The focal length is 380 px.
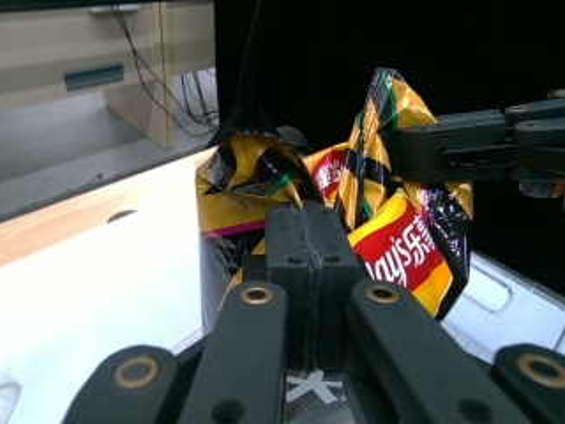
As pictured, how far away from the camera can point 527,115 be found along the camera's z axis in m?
0.154

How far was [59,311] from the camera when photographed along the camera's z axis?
312 millimetres

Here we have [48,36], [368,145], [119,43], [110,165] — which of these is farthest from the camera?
[110,165]

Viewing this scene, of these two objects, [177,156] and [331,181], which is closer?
[331,181]

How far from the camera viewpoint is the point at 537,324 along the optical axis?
0.361 m

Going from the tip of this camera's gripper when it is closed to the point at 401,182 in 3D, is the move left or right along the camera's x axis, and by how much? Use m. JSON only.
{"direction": "right", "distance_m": 0.048}

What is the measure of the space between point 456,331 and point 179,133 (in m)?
1.565

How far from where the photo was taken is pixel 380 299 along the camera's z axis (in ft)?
0.235

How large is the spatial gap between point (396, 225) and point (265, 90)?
54.36 inches

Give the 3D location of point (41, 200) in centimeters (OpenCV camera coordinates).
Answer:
(-86.6, -4.1, 131.7)

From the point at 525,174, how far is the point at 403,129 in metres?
0.046

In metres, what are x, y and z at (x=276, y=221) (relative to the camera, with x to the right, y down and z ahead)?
(-0.002, 0.003, 0.109)

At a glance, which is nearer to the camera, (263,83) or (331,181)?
(331,181)

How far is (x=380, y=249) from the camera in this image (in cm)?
14.9

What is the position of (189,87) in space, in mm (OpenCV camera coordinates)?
(-410, -548, 1661)

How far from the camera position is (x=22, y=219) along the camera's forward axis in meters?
0.417

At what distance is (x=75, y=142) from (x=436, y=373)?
188.3cm

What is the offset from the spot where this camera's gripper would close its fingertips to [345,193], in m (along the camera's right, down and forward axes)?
(0.024, -0.015, 0.051)

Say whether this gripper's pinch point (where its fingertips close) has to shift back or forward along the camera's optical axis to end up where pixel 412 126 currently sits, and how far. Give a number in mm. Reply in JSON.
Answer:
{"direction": "forward", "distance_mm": 48}

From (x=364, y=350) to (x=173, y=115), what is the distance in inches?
66.85

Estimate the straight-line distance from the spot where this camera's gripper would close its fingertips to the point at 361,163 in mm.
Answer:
66

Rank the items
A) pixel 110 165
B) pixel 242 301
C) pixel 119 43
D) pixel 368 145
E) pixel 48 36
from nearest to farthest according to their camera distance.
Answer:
pixel 242 301
pixel 368 145
pixel 48 36
pixel 119 43
pixel 110 165

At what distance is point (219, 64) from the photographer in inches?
52.35

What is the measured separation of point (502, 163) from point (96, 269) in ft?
1.112

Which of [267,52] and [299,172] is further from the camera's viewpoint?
[267,52]

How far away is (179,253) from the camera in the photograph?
384 mm

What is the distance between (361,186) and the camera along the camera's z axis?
0.163 metres
